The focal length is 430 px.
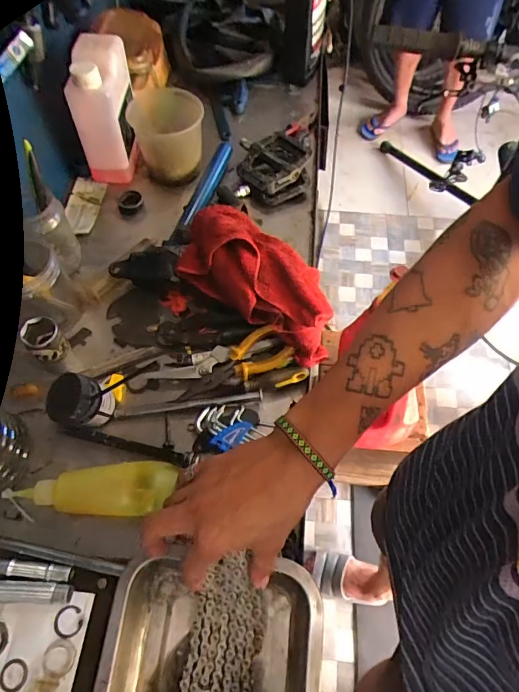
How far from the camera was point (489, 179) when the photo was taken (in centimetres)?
156.4

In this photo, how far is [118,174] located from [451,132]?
6.620ft

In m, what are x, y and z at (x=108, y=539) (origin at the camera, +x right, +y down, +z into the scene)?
(-0.163, 0.209, 0.463)

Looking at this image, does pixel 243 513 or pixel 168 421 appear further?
pixel 168 421

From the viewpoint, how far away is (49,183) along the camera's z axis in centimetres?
67.6

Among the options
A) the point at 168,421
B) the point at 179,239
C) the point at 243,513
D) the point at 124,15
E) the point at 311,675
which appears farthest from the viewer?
the point at 124,15

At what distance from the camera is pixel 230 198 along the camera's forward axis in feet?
2.30

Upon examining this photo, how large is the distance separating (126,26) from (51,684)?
874 mm

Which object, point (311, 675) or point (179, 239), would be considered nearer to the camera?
point (311, 675)

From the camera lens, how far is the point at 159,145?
65.6 cm

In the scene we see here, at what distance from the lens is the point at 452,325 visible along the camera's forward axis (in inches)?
12.60

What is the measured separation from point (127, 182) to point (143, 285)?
228 millimetres

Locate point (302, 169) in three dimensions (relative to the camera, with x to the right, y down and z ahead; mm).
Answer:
(69, -286, 695)

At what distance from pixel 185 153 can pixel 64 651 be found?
64.9cm

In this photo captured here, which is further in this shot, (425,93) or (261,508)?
(425,93)

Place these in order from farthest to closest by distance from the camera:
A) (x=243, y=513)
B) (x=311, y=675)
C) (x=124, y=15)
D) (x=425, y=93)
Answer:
(x=425, y=93) > (x=124, y=15) > (x=311, y=675) > (x=243, y=513)

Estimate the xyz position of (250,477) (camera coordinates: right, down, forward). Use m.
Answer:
(-0.007, 0.102, 0.333)

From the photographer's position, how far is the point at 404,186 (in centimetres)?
193.1

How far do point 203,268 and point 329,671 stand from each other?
1160mm

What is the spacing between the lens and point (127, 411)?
1.679 ft

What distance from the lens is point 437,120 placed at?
209.6cm

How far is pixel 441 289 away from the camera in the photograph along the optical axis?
318 mm

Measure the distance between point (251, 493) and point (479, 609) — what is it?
0.19 metres
